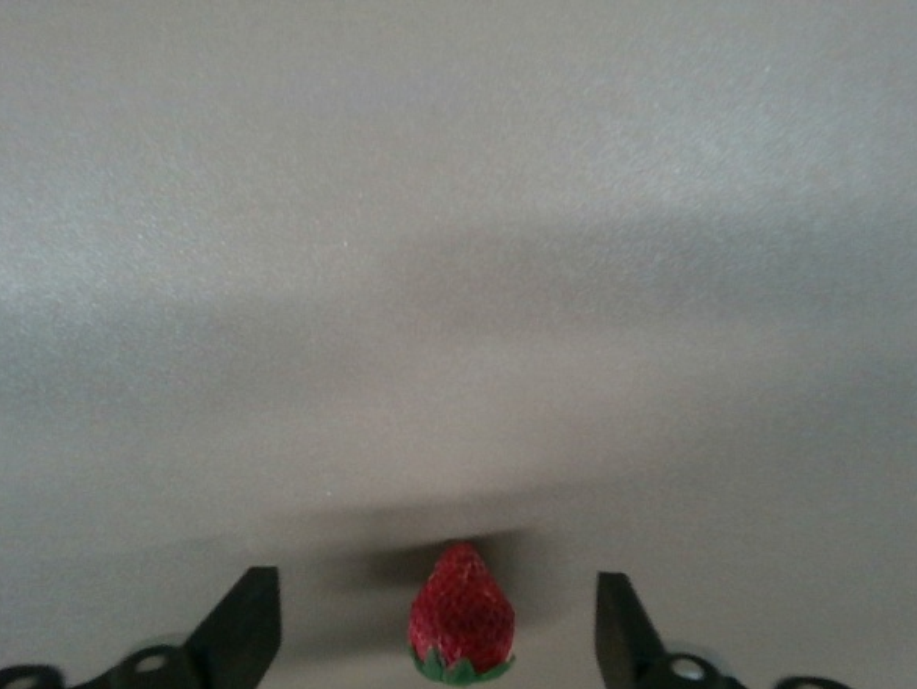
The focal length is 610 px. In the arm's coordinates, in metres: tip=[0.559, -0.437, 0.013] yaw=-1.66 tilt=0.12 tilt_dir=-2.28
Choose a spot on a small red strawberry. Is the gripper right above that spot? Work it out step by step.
Small red strawberry: pixel (463, 616)
Where the gripper would land: (437, 611)
Gap right in the picture ≈ 0.007 m
Gap up in the picture ≈ 0.001 m
Picture right, in the arm's axes = (cos(yaw), sin(yaw)) = (cos(-1.66), sin(-1.66)) = (-0.089, -0.996)
Picture up, in the arm's axes = (-sin(yaw), cos(yaw)) = (0.996, -0.089)
Move = gap right × picture right + gap up × picture up = 0.007 × (-0.089, -0.996) + 0.001 × (0.996, -0.089) = (0.000, -0.007) m
Target = tip + move = (0.559, -0.437) + (0.000, -0.007) = (0.559, -0.444) m
Length of the move = √(0.000² + (-0.007)²) = 0.007 m
Lined up (within 0.02 m)? 0.007 < 0.02, so yes
